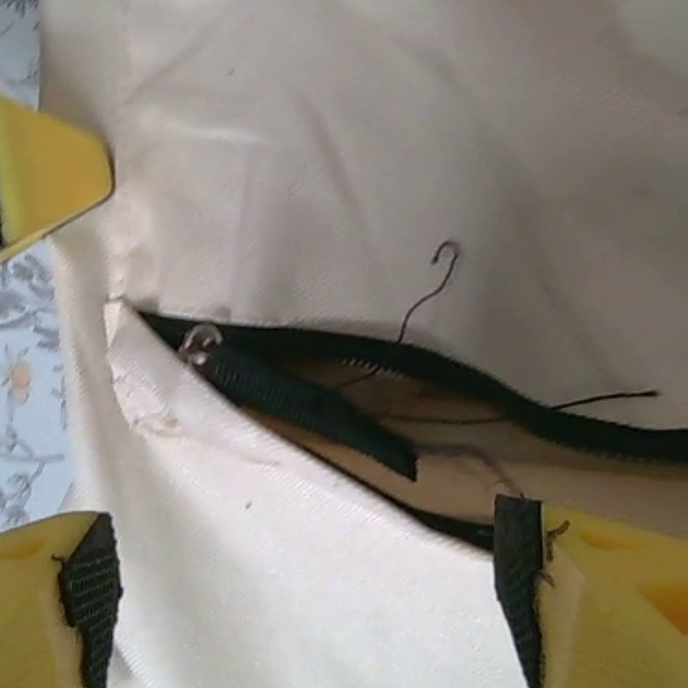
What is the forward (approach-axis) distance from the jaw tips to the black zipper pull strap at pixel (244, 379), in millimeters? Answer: About 70 millimeters, forward only.
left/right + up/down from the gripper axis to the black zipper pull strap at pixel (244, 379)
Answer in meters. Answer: The gripper should go 0.013 meters to the left and 0.021 meters down.
